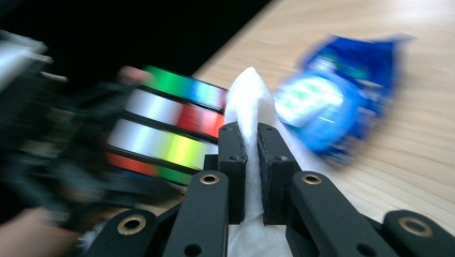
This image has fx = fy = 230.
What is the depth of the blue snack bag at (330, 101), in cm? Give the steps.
Physical size ~ 13.3 cm
Edges: (302, 141), (375, 40)
Size in the image = sqrt((375 - 302)**2 + (141 - 40)**2) = 125 px
Depth = focal length * physical size / size in the image = 230 * 13.3 / 125 = 24.5 cm
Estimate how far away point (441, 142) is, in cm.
17.8
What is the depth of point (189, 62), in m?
0.967
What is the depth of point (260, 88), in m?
0.115
